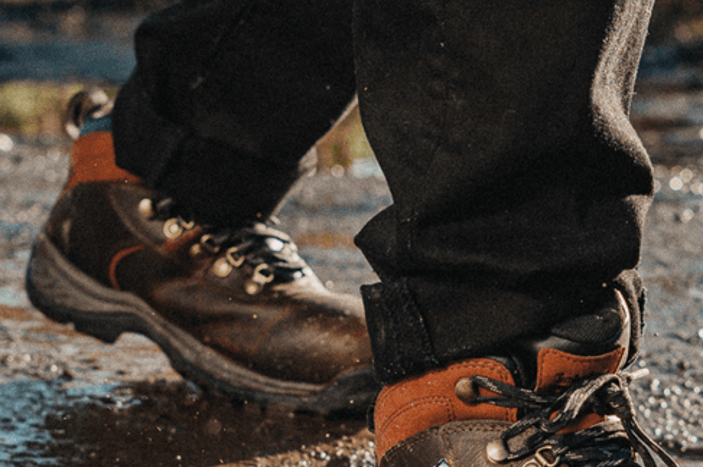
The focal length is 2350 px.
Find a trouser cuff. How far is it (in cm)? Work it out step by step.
Pixel: (472, 319)
Edge pixels: (368, 333), (643, 299)
Size in pixels = √((643 − 368)² + (333 − 299)²) = 277 px
True size ≈ 14.9 cm
Distance from the camera = focal length × true size ÷ size in pixels = 2350 × 14.9 ÷ 277 = 126.4 cm
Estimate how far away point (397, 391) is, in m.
1.294
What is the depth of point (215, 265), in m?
1.685
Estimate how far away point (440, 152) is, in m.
1.252
